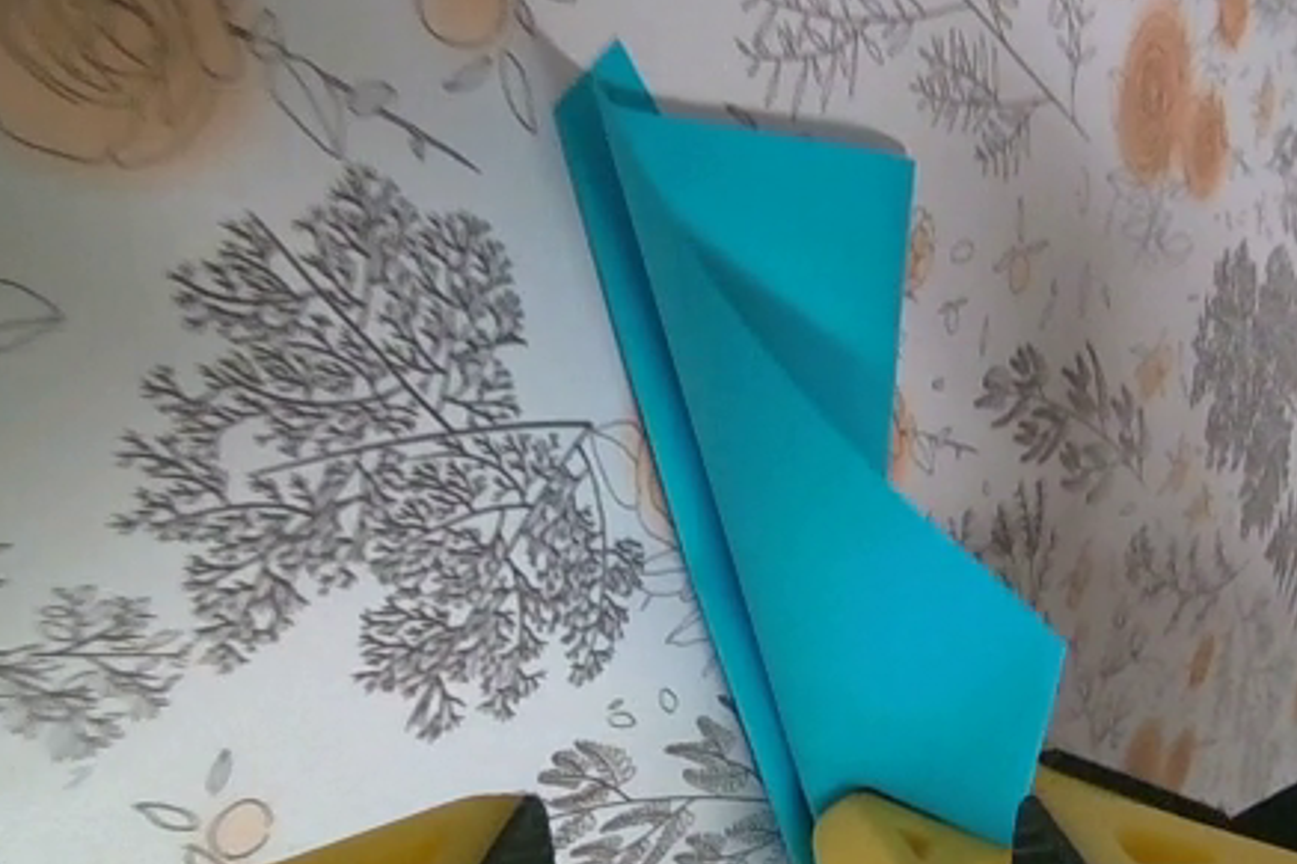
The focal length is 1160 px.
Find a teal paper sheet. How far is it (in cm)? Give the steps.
Position in the image: (885, 666)
Endpoints: (722, 123), (943, 822)
Apparent span = sqrt((943 - 722)**2 + (822 - 123)**2) = 733 px
True span ~ 11.8 cm
Depth = focal length * true span / apparent span = 1160 * 11.8 / 733 = 18.7 cm
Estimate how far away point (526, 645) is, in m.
0.166
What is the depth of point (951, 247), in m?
0.234
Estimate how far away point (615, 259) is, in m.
0.163
